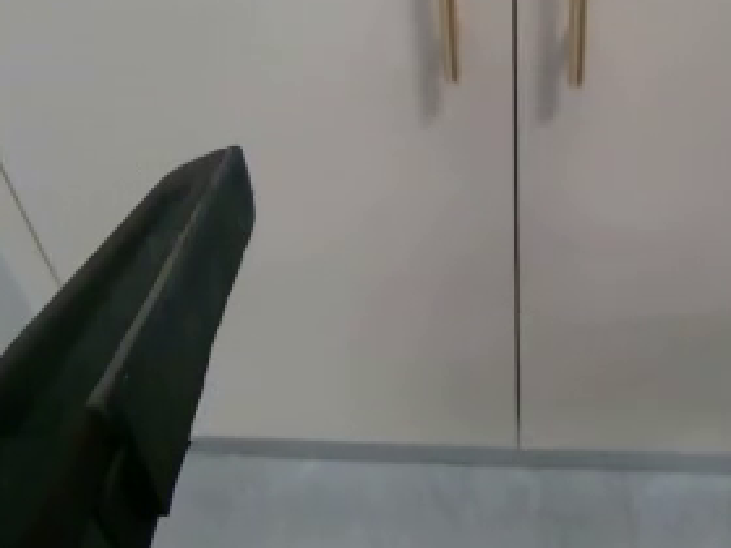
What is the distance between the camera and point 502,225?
0.667m

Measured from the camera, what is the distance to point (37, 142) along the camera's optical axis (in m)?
0.678

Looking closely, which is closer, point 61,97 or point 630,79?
point 630,79

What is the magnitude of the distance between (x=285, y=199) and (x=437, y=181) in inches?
4.77

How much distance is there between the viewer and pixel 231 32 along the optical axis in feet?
1.911

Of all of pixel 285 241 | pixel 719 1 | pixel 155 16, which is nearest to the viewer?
pixel 719 1

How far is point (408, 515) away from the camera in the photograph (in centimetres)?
96.2

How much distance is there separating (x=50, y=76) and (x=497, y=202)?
13.13 inches

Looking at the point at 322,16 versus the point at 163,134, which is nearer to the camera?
the point at 322,16

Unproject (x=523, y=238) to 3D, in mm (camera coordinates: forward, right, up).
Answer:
(672, 127, 27)

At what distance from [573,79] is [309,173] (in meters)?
0.221

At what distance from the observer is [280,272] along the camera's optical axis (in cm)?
74.0

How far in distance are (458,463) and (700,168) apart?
1.686 ft

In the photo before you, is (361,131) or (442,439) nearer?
(361,131)

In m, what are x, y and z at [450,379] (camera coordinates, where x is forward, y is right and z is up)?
(0.810, 0.081, -0.100)

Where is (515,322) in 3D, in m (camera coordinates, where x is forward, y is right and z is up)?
(0.743, 0.132, -0.043)

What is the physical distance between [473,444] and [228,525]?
29.8 cm

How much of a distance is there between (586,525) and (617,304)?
325mm

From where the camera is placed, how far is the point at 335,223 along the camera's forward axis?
0.691 metres

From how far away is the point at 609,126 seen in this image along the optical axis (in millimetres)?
585

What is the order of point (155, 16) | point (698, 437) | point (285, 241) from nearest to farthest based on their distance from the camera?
point (155, 16)
point (285, 241)
point (698, 437)

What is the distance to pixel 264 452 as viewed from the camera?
1039mm

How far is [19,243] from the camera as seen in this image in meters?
0.758
